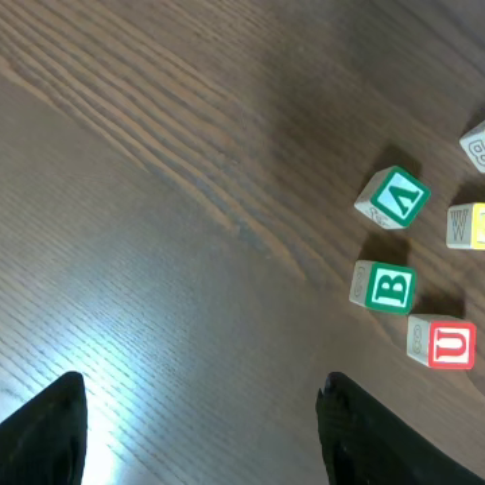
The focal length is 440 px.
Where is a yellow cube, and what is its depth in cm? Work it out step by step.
Location: (482, 222)
Edge pixels: (482, 204), (482, 249)
Apparent size = 249 - 204 = 45 px
Actual size ≈ 3.0 cm
Depth = focal length * actual size / apparent size = 440 * 3.0 / 45 = 29.3 cm
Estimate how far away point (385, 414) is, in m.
0.07
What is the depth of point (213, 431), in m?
0.31
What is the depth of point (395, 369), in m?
0.31
